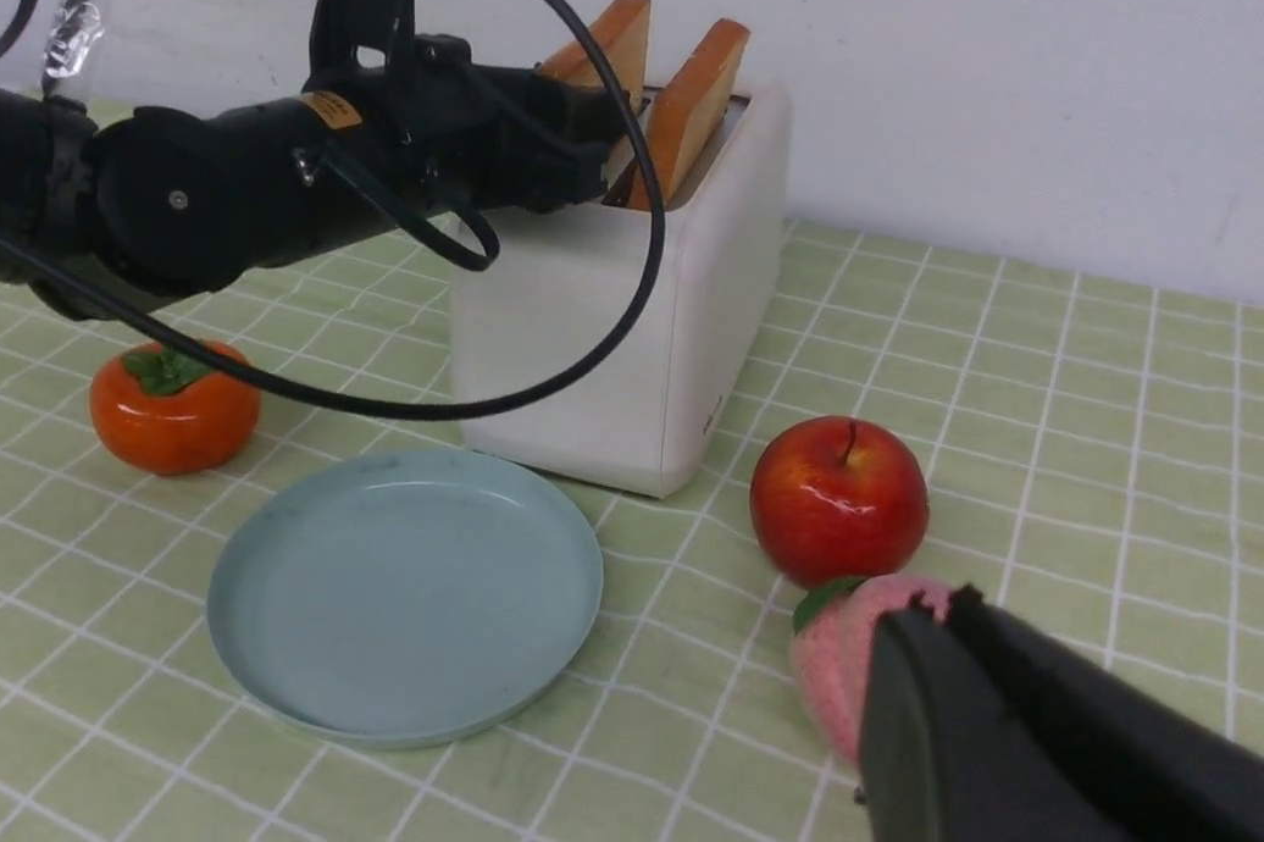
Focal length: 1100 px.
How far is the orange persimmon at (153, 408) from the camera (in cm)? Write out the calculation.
Actual size ≈ 8.8 cm
Opposite edges: (93, 381), (242, 448)
Size in pixels = √((242 - 93)² + (448 - 381)²) = 163 px
Depth = focal length · actual size / size in pixels = 1100 · 8.8 / 163 = 59.4 cm
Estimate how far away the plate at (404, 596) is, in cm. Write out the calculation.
Actual size ≈ 18.8 cm
Opposite edges: (208, 599), (599, 599)
Size in pixels = 599 - 208 = 391 px
Depth = focal length · actual size / size in pixels = 1100 · 18.8 / 391 = 52.9 cm
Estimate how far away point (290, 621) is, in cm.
53.4
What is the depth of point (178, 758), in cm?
48.1
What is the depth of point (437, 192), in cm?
45.2
